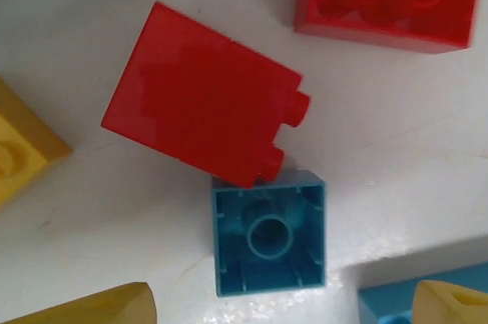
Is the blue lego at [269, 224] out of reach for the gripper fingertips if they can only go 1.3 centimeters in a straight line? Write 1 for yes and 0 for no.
1
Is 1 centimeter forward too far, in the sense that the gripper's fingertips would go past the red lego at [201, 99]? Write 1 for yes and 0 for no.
0
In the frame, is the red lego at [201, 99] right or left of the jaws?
left
